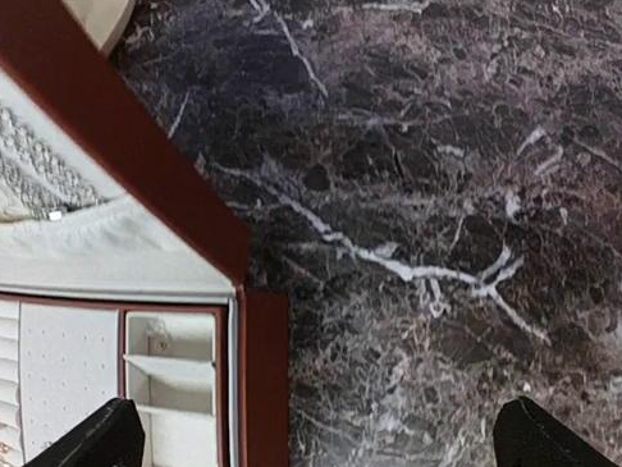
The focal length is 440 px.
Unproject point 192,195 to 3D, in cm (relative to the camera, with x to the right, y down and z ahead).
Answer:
(-4.4, -1.4, 15.8)

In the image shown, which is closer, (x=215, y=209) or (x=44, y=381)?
(x=215, y=209)

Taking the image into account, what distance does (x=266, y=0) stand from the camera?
299mm

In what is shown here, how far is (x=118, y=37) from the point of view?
0.32m

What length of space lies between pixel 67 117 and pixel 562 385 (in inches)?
9.79

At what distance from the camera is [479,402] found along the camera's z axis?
212 mm

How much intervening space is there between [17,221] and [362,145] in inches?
7.80

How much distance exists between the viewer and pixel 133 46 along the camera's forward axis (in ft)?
1.09

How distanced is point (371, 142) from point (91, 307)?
18.7 cm

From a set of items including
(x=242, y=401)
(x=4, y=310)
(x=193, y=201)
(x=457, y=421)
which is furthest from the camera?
(x=4, y=310)

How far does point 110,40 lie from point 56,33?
0.26 metres

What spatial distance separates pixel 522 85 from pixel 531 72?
0.01 metres

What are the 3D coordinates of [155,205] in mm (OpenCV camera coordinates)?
(-51, -9, 138)

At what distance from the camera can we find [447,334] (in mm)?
224

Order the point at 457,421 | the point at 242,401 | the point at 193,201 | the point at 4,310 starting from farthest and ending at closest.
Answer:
the point at 4,310 > the point at 457,421 > the point at 242,401 > the point at 193,201

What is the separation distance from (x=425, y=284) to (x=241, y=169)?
5.31 inches

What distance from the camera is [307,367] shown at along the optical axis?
242 mm

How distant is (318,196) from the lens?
0.848 feet

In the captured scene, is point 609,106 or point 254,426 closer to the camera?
point 254,426

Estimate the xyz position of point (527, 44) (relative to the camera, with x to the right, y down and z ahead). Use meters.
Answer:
(0.138, -0.118, 0.236)

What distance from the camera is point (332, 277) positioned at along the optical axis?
24.7 cm

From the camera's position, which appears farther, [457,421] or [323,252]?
[323,252]

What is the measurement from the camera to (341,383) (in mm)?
235
